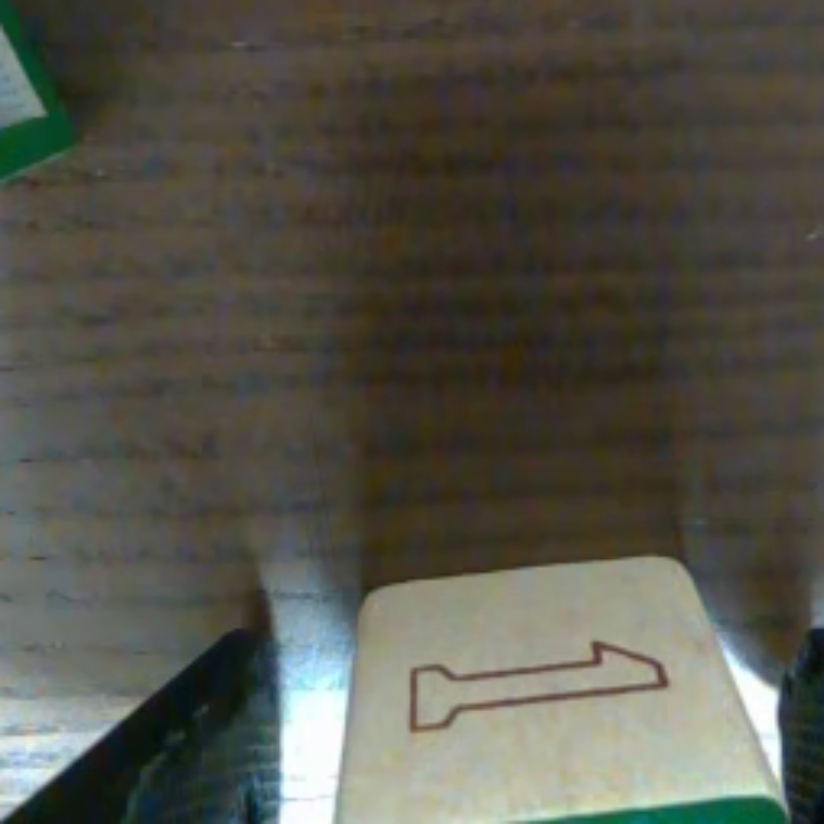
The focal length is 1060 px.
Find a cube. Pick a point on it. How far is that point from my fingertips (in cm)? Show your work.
Where the fingertips would meet: at (512, 692), depth ≈ 9.5 cm
Cube: at (555, 770), depth ≈ 6.9 cm
Ahead = object depth - fingertip depth = 6.9 - 9.5 = -2.6 cm
Right of the fingertips ≈ 0.3 cm
Down from the fingertips ≈ -0.4 cm
Distance = √(ahead² + right² + down²) = √((-2.6)² + 0.3² + (-0.4)²) = 2.6 cm
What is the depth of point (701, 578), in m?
0.096
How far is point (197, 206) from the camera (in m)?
0.083
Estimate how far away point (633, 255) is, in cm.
8.6
